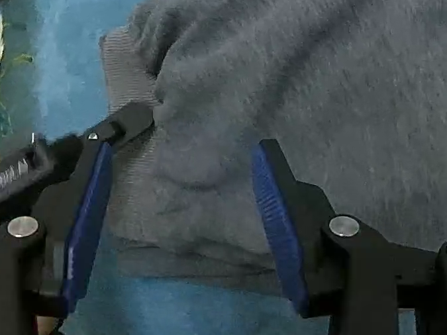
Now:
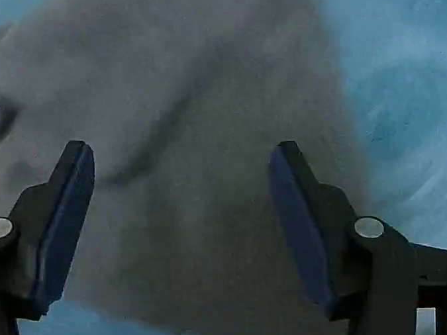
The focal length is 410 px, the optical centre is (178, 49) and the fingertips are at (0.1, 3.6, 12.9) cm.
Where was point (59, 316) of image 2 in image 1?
[146, 313]
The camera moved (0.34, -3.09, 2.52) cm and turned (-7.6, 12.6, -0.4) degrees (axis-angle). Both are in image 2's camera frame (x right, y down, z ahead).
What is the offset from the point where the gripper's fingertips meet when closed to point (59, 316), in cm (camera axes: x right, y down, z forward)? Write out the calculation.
Match in image 1: (146, 313)
Lens distortion: too large to triangulate
Depth ≈ 22.4 cm
Right of the camera ≈ -8.0 cm
Down from the camera ≈ 17.9 cm
Offset = (right, down, depth) - fingertips = (-8.0, 17.9, 22.4) - (0.1, 3.6, 12.9) = (-8.1, 14.3, 9.5) cm
Between the fingers? no
